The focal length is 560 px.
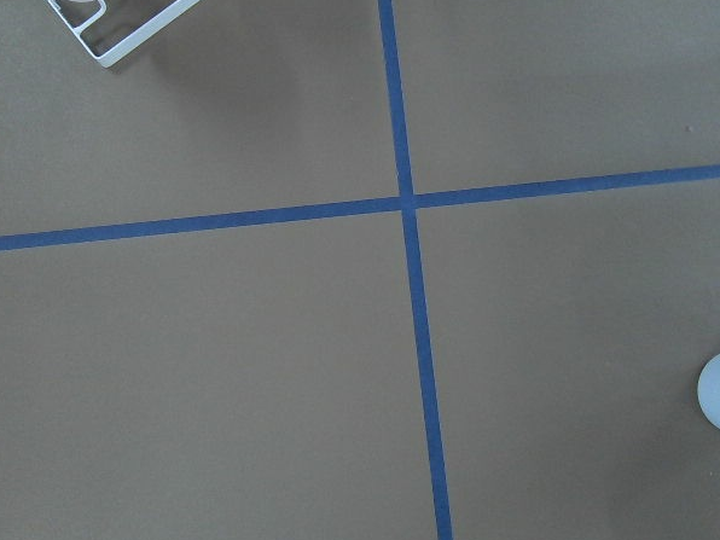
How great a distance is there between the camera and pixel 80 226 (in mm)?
391

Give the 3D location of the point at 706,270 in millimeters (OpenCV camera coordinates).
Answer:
(242, 0, 395)

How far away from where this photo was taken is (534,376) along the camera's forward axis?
15.32 inches

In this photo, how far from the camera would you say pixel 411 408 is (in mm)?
387

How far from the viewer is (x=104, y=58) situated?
0.391 m

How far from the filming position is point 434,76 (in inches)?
15.79

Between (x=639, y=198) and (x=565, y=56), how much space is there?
0.114 meters

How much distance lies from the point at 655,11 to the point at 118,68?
15.26 inches

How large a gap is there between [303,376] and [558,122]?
0.830 feet

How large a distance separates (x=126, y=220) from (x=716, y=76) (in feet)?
1.419

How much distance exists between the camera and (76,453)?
1.251ft

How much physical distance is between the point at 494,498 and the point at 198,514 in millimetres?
202

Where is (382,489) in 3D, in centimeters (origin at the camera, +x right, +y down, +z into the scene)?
(1.5, 15.0, 38.3)

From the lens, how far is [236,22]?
40.2 centimetres

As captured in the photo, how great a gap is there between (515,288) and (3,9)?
417 mm

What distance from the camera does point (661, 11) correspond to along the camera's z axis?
40.7 cm

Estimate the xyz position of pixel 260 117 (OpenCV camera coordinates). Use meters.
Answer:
(-0.071, -0.108, 0.398)

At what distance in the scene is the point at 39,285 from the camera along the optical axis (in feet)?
1.273
